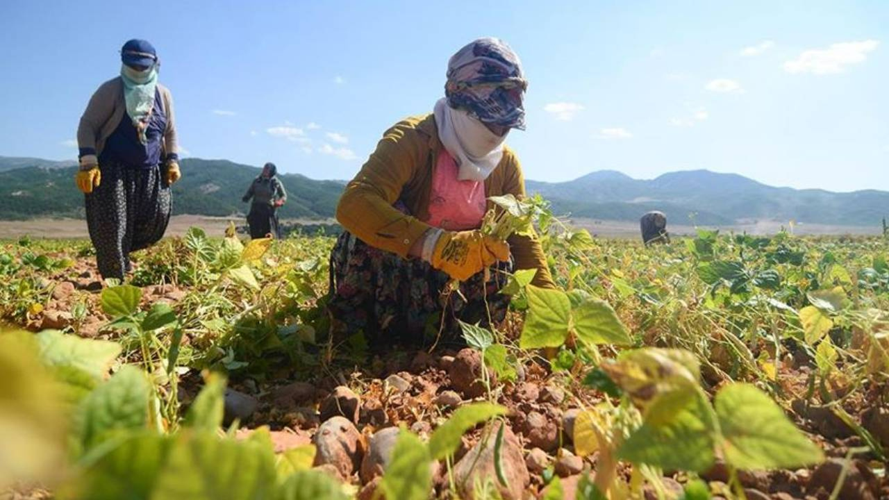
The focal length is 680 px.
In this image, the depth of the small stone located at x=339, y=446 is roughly 1.17 m.
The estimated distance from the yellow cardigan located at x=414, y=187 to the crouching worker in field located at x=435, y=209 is 0.09 m.
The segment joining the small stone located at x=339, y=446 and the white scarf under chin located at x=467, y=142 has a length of 0.99 m.
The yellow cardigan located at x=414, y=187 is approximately 0.52 m in width.
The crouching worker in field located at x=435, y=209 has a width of 0.58 m.
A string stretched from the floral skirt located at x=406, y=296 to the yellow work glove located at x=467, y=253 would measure 0.35 m.
